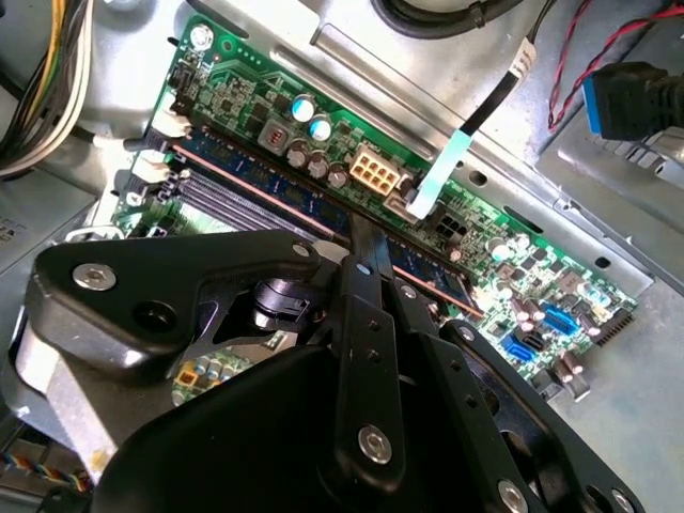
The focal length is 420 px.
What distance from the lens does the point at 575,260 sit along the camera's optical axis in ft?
0.682

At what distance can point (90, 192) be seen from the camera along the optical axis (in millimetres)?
190

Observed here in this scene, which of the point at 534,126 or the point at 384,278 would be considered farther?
the point at 534,126

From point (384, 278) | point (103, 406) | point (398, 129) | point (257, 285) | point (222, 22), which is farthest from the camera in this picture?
point (398, 129)

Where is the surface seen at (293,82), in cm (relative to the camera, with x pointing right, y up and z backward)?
(-1.8, 6.6, -16.0)

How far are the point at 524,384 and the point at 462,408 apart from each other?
3.7 centimetres

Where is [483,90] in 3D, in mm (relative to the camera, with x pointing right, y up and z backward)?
(60, 70, -177)

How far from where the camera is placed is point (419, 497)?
64 millimetres

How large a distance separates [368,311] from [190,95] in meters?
0.117

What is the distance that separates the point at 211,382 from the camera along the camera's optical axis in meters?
0.232

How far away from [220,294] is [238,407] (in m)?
0.031

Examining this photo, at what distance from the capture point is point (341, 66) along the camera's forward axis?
6.59 inches

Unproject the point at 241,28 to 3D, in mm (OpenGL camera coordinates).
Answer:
(-37, 85, -157)

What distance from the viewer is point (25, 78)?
0.166m

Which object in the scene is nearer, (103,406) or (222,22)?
(103,406)

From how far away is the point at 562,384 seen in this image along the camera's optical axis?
0.759 ft

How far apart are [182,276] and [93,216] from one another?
0.138 m

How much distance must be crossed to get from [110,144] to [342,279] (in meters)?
0.120

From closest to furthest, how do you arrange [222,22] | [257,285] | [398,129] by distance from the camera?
[257,285] < [222,22] < [398,129]

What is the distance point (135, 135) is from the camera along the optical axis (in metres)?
0.177

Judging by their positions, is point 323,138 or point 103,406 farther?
point 323,138

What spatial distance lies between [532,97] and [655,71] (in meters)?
0.059

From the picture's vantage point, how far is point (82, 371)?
0.212ft
